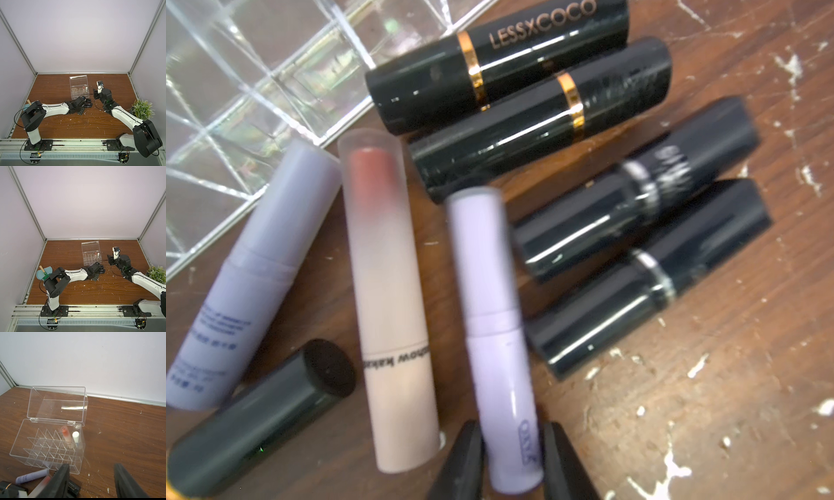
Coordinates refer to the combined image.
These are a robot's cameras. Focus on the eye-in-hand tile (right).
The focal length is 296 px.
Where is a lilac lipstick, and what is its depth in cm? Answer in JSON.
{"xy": [491, 284], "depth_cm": 8.5}
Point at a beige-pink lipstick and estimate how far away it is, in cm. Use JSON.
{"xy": [388, 293], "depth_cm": 8.7}
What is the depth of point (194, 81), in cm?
10.5
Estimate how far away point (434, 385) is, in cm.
9.4
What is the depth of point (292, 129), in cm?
10.2
